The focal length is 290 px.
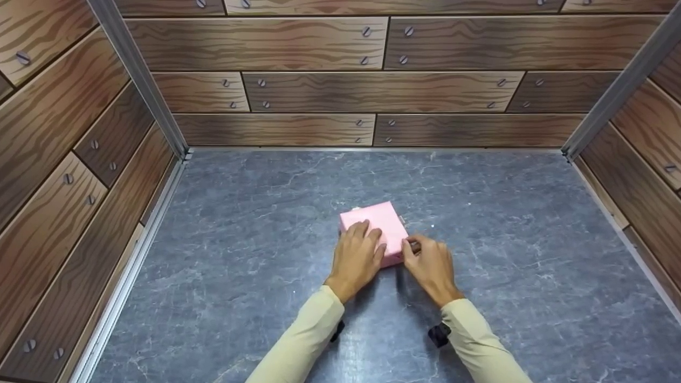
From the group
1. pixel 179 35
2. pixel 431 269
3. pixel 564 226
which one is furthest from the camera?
pixel 564 226

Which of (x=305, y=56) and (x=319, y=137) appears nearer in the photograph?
(x=305, y=56)

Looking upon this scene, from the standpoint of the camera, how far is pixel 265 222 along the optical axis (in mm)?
715

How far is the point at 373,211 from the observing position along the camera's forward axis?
66.1 cm

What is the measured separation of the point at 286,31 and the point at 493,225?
66.5 cm

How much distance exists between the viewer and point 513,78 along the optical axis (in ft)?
2.443

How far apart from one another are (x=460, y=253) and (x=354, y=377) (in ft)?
1.133

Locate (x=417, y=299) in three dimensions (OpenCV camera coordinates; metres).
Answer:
(0.155, 0.220, 0.608)

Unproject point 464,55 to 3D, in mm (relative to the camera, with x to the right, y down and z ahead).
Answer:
(292, -321, 695)

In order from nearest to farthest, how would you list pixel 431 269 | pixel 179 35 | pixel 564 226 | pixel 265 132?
pixel 431 269 → pixel 179 35 → pixel 564 226 → pixel 265 132

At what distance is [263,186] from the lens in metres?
0.787

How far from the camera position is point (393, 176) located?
2.671 feet

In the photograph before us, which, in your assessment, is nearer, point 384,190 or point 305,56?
point 305,56

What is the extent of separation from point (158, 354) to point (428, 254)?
0.527m

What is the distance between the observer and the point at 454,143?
2.953 ft

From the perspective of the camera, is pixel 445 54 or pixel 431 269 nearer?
pixel 431 269

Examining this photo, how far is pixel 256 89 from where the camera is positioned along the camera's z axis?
2.483 ft

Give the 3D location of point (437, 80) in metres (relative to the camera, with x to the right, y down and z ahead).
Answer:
(0.244, -0.281, 0.748)

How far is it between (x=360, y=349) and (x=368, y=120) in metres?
0.577

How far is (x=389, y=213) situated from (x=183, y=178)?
1.893 feet

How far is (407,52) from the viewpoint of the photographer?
0.690 metres

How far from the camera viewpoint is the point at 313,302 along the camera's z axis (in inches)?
18.19

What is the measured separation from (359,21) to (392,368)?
27.36 inches
